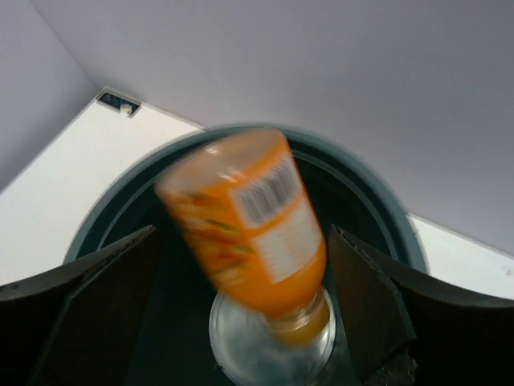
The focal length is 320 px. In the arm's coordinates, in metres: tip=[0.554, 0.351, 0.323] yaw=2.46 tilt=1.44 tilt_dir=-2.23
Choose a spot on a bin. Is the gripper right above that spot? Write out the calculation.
Bin: at (350, 199)
Where the gripper would land: (284, 330)
Gap right in the image ~ 0.063 m
Gap up in the image ~ 0.051 m
Image right, in the arm's axes = (cos(yaw), sin(yaw)) = (cos(2.46), sin(2.46)) = (-0.777, 0.630)
Image up, in the arm's axes = (-sin(yaw), cos(yaw)) = (-0.630, -0.777)
Move = gap right * image right + gap up * image up = 0.063 * (-0.777, 0.630) + 0.051 * (-0.630, -0.777) = (-0.081, 0.000) m
New position = tip + move = (0.554, 0.351) + (-0.081, 0.000) = (0.473, 0.351) m
Distance to move = sqrt((-0.081)**2 + 0.000**2) = 0.081 m
Lined up (within 0.02 m)? 0.081 >= 0.02, so no
